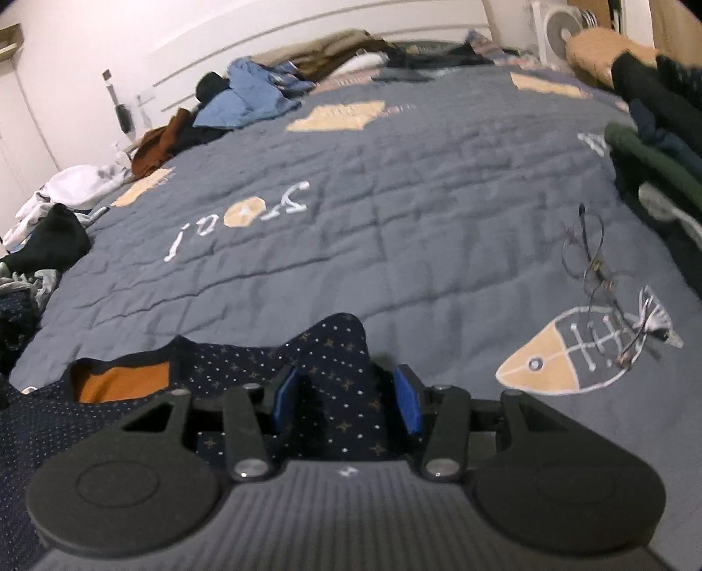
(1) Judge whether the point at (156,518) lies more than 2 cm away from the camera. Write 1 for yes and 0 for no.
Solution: 1
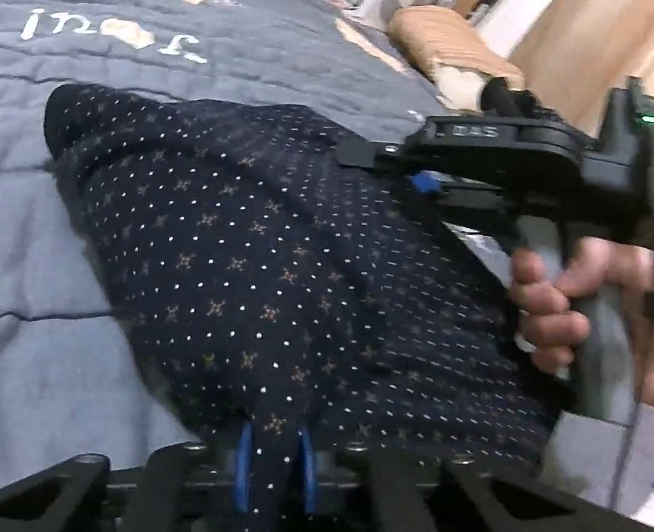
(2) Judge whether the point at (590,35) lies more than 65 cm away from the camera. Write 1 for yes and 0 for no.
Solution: 1
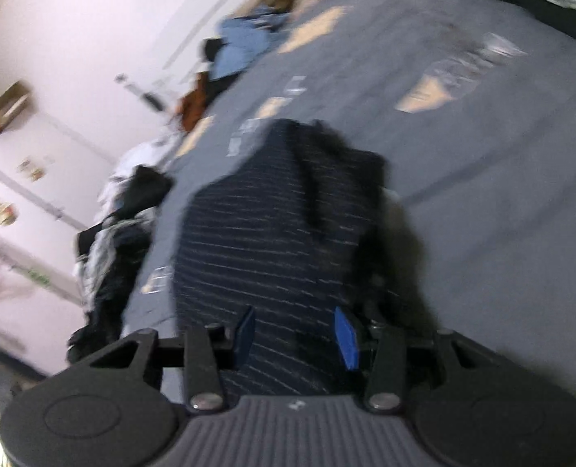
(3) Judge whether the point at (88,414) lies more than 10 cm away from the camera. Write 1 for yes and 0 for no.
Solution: 0
